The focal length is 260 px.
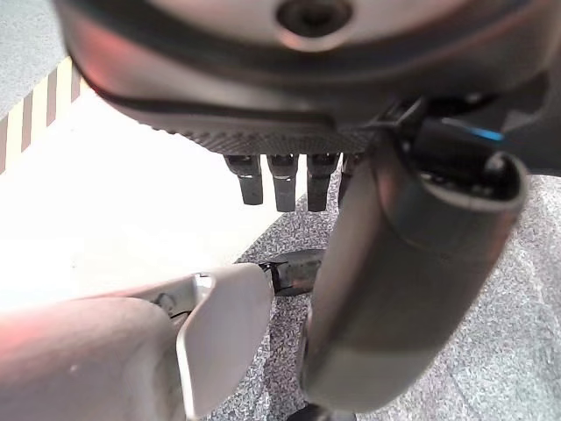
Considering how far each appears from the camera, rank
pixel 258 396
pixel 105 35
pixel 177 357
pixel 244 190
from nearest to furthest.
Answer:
pixel 105 35, pixel 177 357, pixel 244 190, pixel 258 396

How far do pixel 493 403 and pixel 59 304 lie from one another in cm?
57.8

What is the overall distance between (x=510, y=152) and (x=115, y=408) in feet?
0.409

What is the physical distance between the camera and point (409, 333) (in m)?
0.070

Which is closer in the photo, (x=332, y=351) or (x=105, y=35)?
(x=105, y=35)

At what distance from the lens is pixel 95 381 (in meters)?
0.073

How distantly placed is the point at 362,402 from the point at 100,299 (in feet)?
0.333

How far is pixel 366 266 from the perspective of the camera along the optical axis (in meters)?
0.063

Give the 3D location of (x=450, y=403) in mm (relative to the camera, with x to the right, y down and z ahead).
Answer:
(247, 286, 417)

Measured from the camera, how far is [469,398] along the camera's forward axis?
419mm

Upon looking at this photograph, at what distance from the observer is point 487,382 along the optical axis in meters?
0.423

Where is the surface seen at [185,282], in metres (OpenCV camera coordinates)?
(-0.063, 0.035, 0.153)

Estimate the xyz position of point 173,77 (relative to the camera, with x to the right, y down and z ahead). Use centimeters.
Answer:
(-2.3, -2.7, 5.0)

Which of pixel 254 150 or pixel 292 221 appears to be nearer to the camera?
pixel 254 150

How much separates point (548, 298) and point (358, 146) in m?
0.582

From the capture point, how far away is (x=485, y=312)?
17.34 inches

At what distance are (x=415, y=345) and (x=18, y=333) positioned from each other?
106mm

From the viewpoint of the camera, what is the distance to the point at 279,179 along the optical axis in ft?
0.540

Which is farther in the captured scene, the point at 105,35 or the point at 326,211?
the point at 326,211

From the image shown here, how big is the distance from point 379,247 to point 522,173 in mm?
34

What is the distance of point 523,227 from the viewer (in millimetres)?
470

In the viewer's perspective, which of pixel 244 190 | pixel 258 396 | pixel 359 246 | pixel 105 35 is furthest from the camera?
pixel 258 396

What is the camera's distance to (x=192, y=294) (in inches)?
5.93
